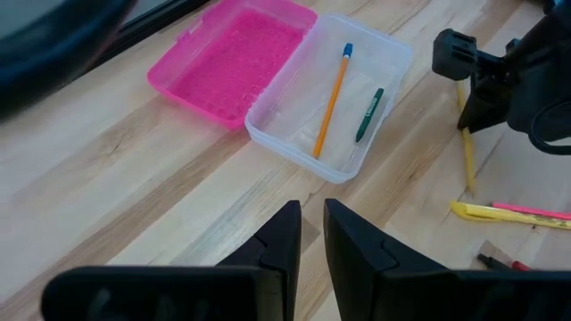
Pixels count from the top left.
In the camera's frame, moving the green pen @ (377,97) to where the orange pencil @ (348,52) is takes 31 mm to the left, 70 mm up and 30 mm forward.
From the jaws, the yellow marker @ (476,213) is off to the right as seen in the photo.
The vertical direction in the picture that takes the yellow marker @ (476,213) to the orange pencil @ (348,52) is up.
